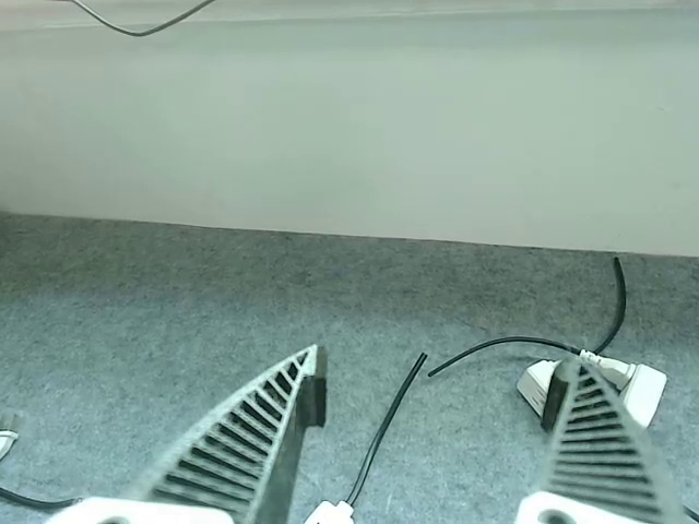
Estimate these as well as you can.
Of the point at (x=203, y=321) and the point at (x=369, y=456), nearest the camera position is the point at (x=369, y=456).
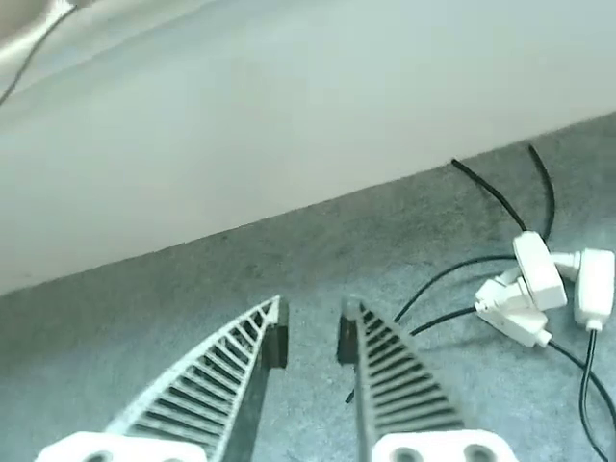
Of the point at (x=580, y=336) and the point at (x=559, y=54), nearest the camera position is the point at (x=580, y=336).
